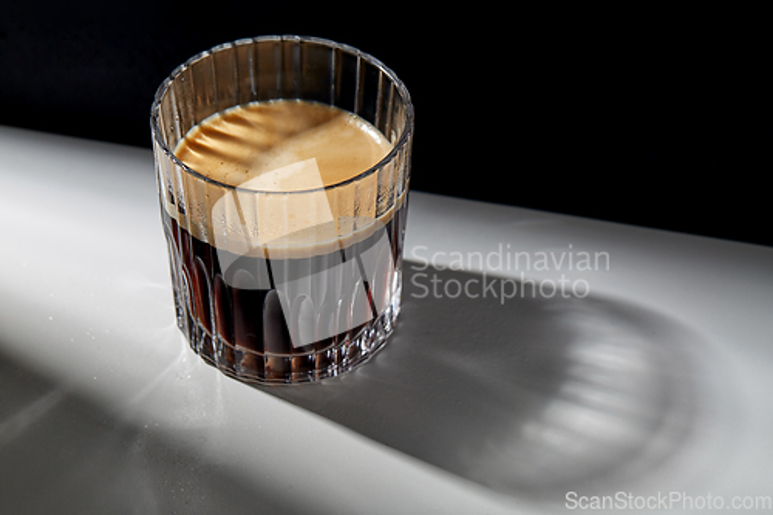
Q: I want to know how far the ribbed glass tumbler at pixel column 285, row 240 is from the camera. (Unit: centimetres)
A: 39.9
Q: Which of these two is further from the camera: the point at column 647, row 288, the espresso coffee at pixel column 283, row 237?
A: point at column 647, row 288
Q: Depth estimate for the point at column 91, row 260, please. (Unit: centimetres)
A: 47.6
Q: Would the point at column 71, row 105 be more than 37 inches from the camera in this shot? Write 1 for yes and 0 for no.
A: 0
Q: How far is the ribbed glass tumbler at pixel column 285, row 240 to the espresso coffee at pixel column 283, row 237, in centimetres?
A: 0.1
